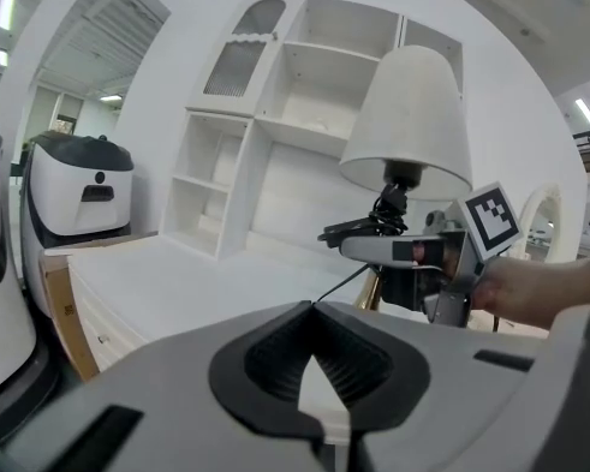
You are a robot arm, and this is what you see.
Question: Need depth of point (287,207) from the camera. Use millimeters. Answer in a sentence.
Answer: Looking through the camera, point (287,207) is about 802 mm away.

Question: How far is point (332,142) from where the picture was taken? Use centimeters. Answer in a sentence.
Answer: The distance between the lens and point (332,142) is 54.6 cm.

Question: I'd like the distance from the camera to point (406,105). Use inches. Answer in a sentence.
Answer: The range from the camera to point (406,105) is 4.8 in.

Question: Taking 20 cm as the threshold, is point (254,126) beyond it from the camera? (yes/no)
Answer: Yes.

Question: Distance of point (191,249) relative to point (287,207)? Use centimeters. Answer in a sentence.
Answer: The actual distance between point (287,207) and point (191,249) is close to 42.7 cm.

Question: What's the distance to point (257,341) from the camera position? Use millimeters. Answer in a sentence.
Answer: Looking through the camera, point (257,341) is about 70 mm away.

